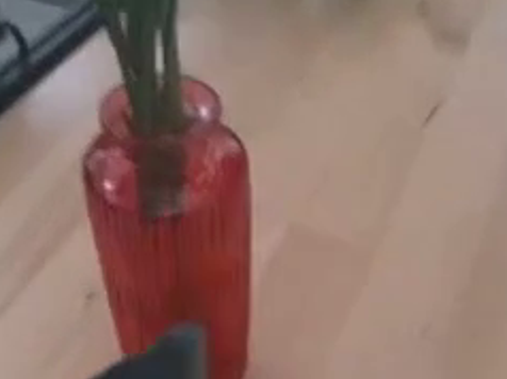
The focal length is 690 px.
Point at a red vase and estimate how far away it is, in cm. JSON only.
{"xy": [175, 239], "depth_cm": 21.7}
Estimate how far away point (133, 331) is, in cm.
25.1
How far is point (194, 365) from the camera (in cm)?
10.5
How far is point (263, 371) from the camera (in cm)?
29.4
